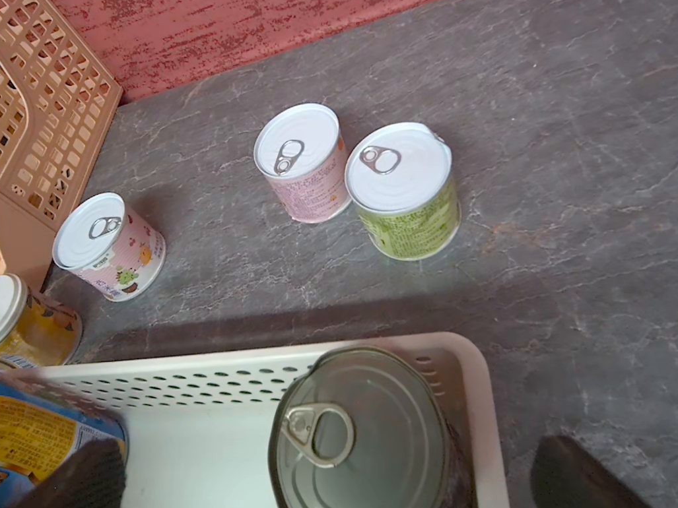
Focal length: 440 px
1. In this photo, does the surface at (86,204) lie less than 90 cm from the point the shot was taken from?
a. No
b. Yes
b
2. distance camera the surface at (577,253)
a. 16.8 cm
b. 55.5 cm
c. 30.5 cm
c
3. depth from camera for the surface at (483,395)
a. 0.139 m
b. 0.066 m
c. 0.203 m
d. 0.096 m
c
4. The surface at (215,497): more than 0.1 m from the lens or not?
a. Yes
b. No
a
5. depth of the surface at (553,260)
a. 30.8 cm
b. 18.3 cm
a
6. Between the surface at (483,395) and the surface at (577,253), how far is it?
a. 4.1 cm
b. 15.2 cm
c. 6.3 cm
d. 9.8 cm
b
